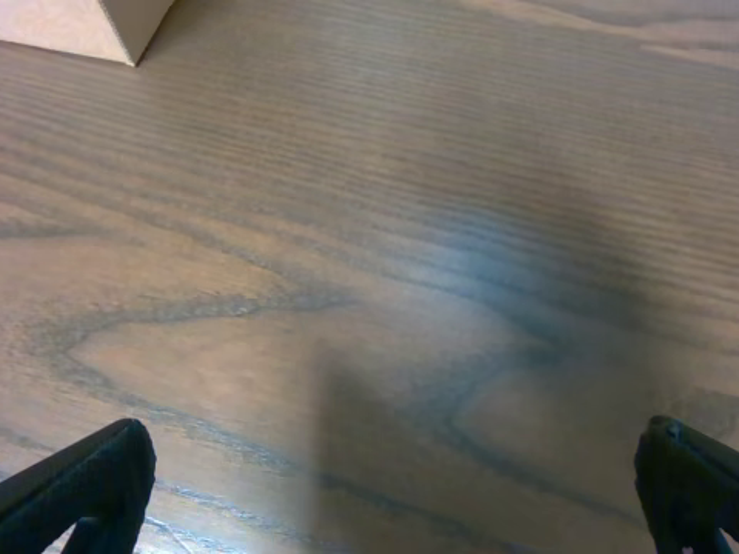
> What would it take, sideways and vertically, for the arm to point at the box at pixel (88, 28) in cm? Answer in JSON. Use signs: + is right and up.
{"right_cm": -13.6, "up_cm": 8.0}
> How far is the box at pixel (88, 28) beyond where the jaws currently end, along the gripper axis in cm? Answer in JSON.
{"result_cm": 17.4}
